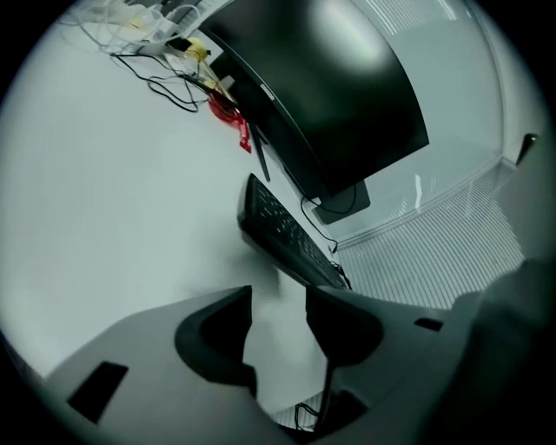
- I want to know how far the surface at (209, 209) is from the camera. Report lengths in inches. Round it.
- I'd estimate 5 inches.
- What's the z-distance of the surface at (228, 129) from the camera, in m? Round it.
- About 0.24 meters.
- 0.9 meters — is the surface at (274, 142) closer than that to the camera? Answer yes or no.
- Yes
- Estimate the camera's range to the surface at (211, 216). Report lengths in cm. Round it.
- Maybe 14 centimeters.
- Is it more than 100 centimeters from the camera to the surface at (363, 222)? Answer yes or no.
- No
